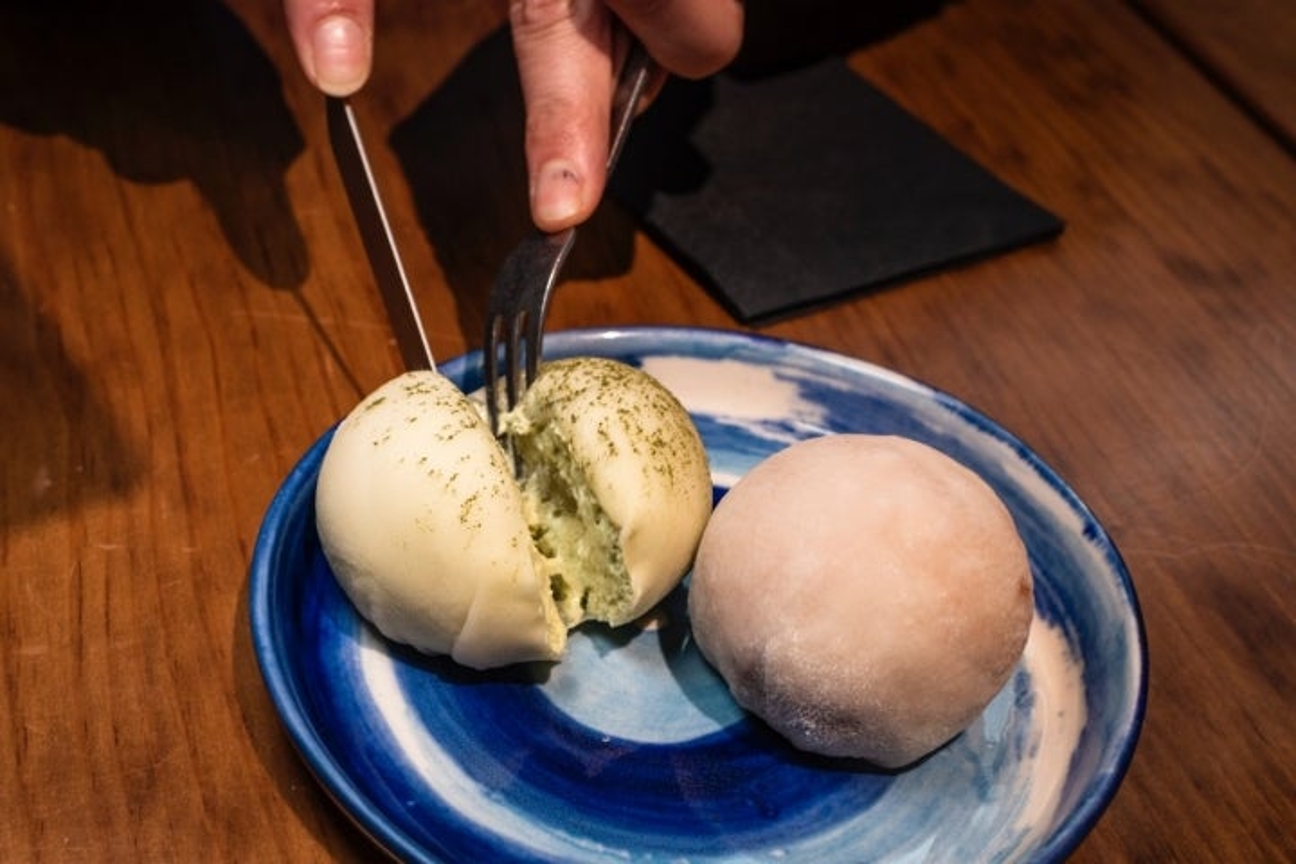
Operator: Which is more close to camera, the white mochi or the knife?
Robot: the white mochi
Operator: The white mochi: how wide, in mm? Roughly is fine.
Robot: 62 mm
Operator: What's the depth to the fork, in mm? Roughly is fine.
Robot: 405 mm
